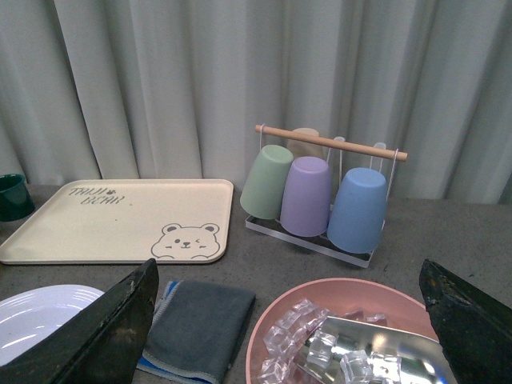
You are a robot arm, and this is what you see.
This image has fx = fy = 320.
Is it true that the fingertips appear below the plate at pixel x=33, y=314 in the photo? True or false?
false
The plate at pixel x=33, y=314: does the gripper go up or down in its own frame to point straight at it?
down
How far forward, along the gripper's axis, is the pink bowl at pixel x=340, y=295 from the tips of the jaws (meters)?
0.170
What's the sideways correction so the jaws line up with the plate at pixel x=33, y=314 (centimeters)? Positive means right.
-29.0
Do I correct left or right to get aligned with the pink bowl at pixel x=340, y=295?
right
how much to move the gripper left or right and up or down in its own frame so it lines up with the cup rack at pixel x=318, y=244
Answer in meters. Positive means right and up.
0.094, -0.263
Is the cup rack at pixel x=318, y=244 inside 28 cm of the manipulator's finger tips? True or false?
false
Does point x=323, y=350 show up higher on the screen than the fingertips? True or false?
false
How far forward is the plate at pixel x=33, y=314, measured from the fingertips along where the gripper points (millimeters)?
192
